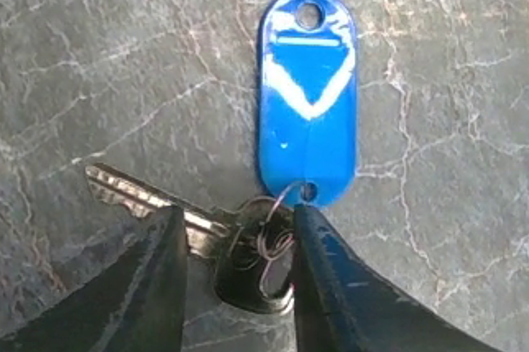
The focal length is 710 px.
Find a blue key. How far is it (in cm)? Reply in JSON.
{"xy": [309, 25], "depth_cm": 15.9}
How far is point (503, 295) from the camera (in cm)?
16.8
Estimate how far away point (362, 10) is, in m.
0.163
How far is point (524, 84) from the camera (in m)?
0.171
